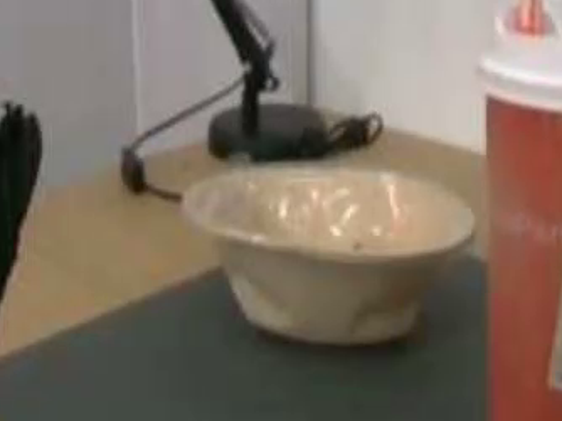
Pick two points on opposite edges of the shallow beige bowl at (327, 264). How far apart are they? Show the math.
Physical size ≈ 13.3 cm
Edges: (325, 342), (330, 167)
Size in the image = √((330 − 325)² + (342 − 167)²) = 175 px
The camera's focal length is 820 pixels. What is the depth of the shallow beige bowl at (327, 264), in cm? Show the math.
Depth = focal length × physical size / size in the image = 820 × 13.3 / 175 = 62.3 cm
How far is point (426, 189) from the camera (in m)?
0.63
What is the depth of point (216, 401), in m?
0.53
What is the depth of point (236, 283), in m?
0.59
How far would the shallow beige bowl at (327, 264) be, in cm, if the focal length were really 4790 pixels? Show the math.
Depth = focal length × physical size / size in the image = 4790 × 13.3 / 175 = 364.0 cm
